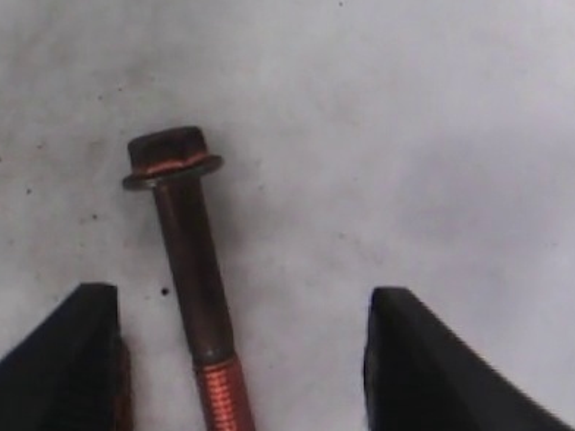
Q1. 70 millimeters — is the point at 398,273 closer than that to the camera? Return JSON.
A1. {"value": false}

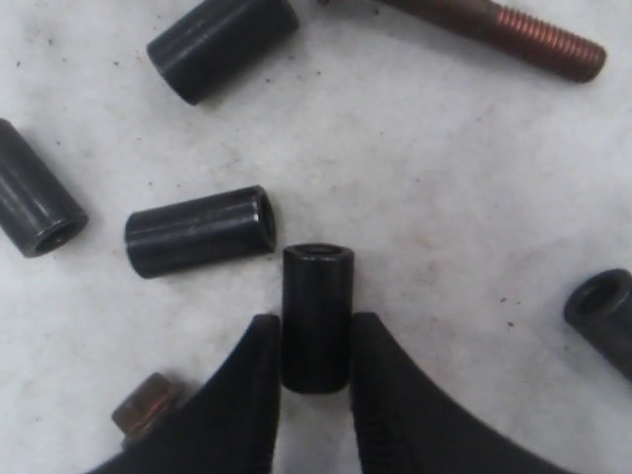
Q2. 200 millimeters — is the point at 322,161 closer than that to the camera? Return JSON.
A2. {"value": true}

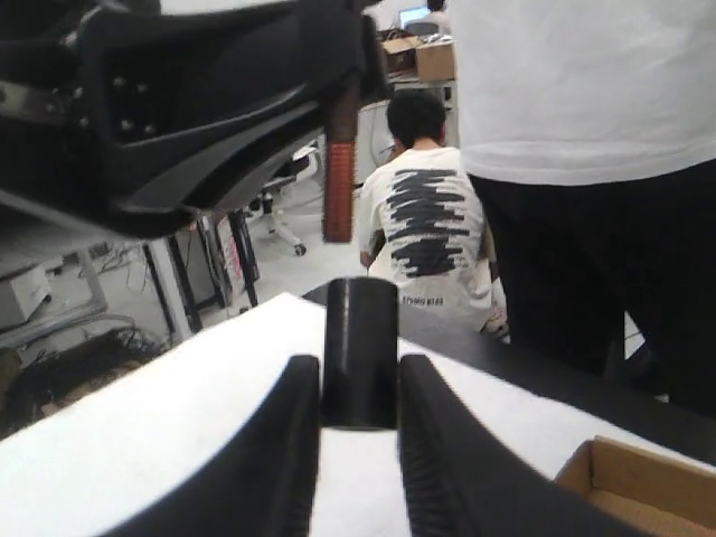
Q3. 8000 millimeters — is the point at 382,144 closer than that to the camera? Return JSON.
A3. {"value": true}

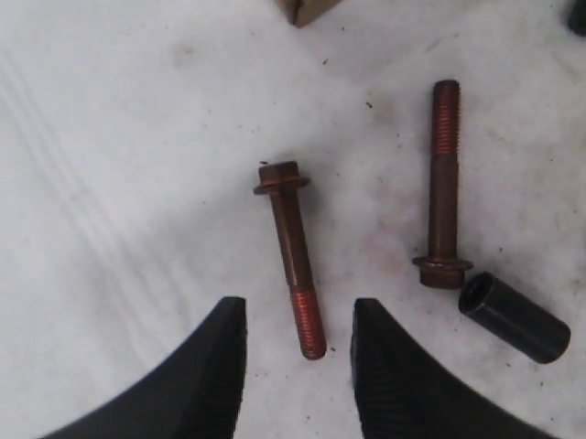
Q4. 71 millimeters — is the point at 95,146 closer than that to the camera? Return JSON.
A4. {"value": false}

